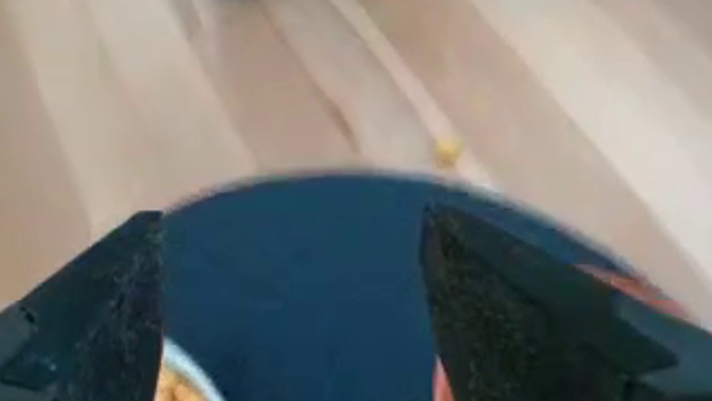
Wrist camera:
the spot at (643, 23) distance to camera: 38.3 centimetres.
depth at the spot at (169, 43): 42.0 centimetres.
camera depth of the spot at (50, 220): 39.1 centimetres.
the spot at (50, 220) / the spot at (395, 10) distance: 22.7 centimetres.
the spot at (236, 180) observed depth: 38.4 centimetres.
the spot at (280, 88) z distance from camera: 39.9 centimetres.
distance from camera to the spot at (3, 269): 38.4 centimetres.
